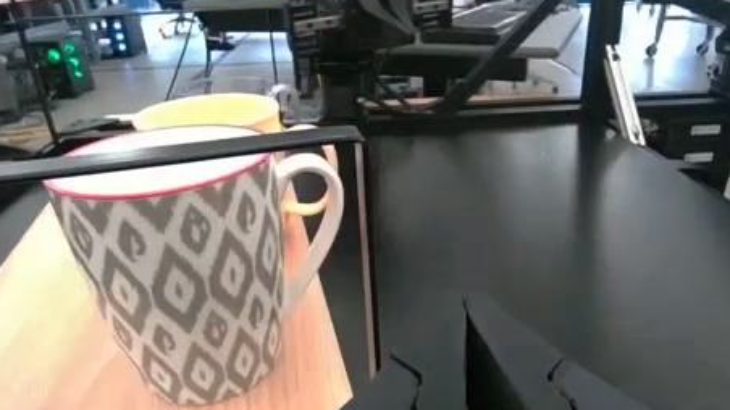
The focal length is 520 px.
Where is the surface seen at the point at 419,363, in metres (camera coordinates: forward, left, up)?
(0.071, -0.008, -0.022)

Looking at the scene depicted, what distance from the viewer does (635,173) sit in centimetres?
54.7

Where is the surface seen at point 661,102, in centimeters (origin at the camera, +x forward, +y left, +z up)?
(74.9, -44.4, 15.4)

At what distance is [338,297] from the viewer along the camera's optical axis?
0.375 m

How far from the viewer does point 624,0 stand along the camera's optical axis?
2.231 ft

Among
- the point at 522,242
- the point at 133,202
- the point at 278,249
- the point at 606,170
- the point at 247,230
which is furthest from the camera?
the point at 606,170

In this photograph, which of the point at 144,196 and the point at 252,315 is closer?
the point at 144,196

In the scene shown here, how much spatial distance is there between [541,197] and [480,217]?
0.257 feet

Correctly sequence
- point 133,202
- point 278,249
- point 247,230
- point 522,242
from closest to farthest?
point 133,202
point 247,230
point 278,249
point 522,242

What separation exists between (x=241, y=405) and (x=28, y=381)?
0.109 metres

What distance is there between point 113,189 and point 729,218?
1.596 ft

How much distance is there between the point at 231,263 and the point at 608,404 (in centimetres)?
16.9

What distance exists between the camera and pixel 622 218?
45.7cm

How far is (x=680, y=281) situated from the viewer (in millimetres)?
361

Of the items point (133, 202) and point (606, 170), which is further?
point (606, 170)

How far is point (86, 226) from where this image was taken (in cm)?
19.0

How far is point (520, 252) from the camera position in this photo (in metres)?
0.415

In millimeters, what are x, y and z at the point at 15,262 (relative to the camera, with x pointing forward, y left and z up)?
(366, 231, -39)

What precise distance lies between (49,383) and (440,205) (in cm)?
34.2

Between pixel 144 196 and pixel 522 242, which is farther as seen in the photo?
pixel 522 242

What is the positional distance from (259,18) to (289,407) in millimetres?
1040

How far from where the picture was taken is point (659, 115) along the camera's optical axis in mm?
744

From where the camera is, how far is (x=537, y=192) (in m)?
0.517
